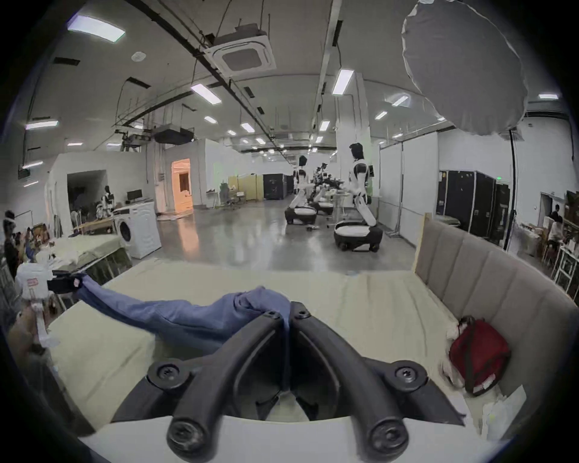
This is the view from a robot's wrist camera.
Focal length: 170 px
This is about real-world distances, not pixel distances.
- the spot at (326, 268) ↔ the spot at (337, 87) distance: 4.1 m
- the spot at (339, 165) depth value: 5.3 m
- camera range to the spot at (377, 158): 3.7 m
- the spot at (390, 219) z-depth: 3.1 m
